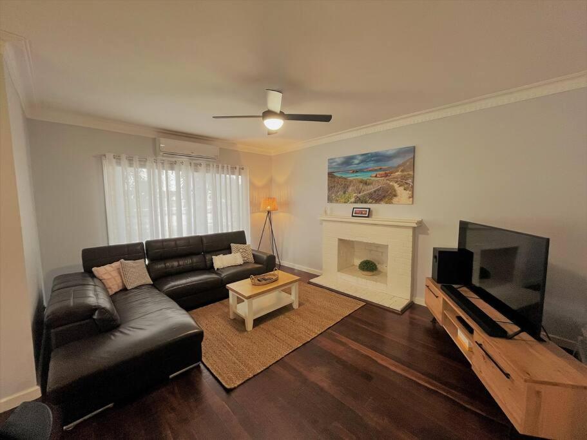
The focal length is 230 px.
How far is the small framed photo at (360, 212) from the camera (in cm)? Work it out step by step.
Edge pixels: (351, 212), (370, 212)
Physical span ≈ 30.8 cm
Apparent span = 370 - 351 = 19 px
Depth = focal length × physical span / apparent span = 230 × 30.8 / 19 = 372.8 cm
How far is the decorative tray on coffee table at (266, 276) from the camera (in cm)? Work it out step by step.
Edge pixels: (250, 282), (278, 274)
Physical span ≈ 36.9 cm
Apparent span = √((278 - 250)² + (282 - 274)²) = 29 px
Depth = focal length × physical span / apparent span = 230 × 36.9 / 29 = 292.7 cm
